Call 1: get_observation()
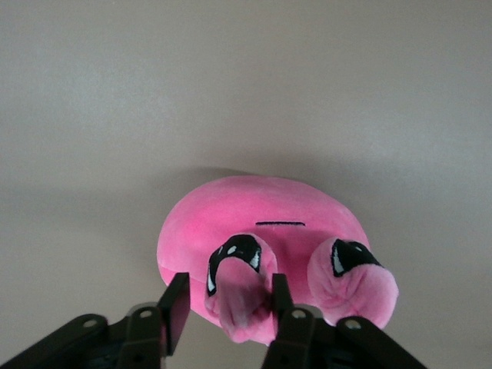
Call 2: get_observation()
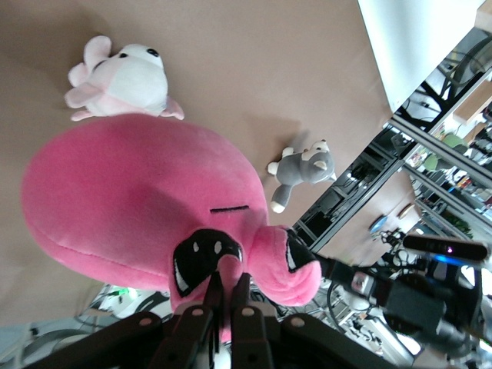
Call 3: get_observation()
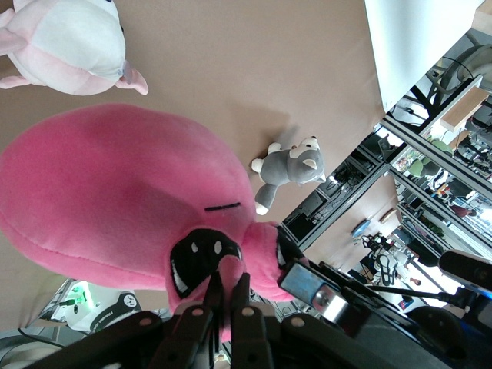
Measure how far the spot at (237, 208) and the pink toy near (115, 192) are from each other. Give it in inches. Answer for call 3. 3.2
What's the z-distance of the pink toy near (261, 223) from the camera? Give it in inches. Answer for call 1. 8.2
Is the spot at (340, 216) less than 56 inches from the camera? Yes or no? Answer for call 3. No
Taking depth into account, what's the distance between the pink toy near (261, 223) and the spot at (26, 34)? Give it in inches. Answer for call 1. 11.5
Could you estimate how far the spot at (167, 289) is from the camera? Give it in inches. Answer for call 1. 5.5
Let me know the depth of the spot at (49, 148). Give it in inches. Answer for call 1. 12.1
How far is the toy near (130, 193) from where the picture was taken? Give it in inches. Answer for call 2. 6.9
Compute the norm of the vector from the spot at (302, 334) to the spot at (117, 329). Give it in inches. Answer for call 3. 2.5
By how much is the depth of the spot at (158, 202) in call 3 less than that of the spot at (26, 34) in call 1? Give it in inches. 3.8
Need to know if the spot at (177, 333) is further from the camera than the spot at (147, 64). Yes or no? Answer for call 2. No
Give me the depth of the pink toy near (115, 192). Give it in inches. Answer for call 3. 7.3
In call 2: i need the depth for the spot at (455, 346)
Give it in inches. 11.7
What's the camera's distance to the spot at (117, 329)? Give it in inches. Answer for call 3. 4.1
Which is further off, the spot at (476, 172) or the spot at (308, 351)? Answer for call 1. spot at (476, 172)
